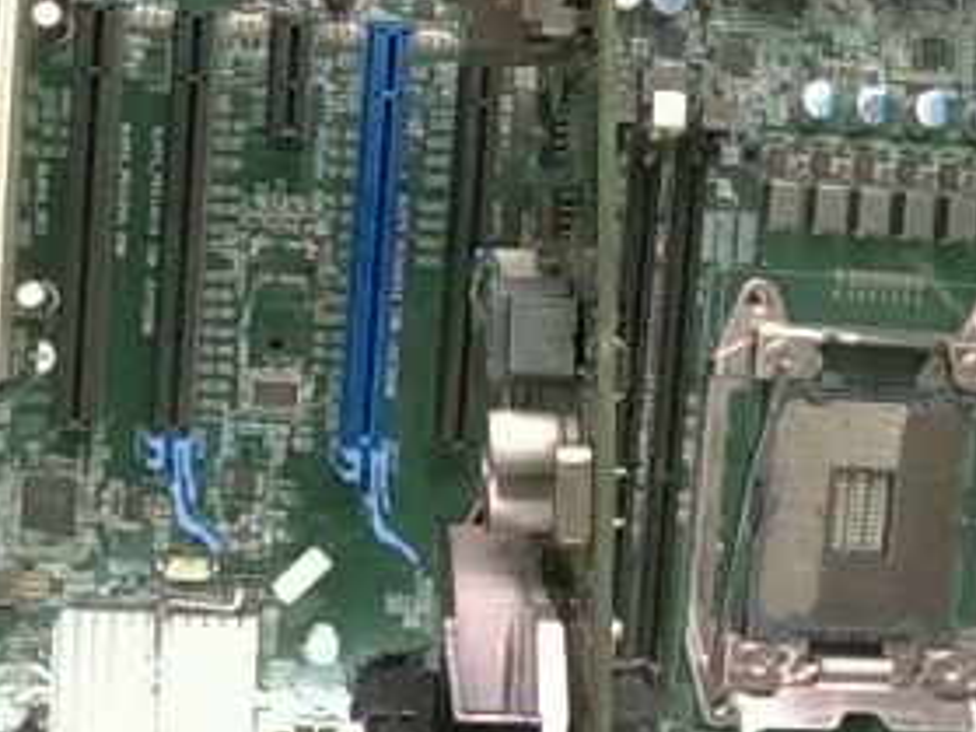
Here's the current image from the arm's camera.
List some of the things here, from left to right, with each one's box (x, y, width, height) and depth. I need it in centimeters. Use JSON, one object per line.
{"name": "black RAM slot", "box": [56, 4, 66, 420], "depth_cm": 29.0}
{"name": "black RAM slot", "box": [154, 18, 63, 413], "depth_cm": 29.2}
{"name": "black RAM slot", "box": [266, 18, 45, 126], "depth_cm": 29.2}
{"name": "blue PCIe slot", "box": [332, 21, 88, 543], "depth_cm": 29.5}
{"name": "black RAM slot", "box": [434, 60, 66, 388], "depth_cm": 29.9}
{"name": "black RAM slot", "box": [619, 133, 98, 525], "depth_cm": 30.4}

